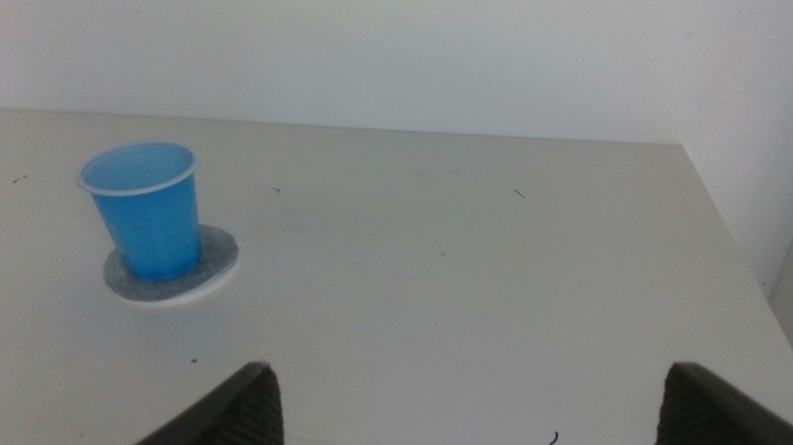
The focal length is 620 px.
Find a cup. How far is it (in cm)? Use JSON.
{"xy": [136, 177], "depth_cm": 41.1}
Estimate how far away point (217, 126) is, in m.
0.648
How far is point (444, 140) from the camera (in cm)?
63.0
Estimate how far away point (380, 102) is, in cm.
63.2
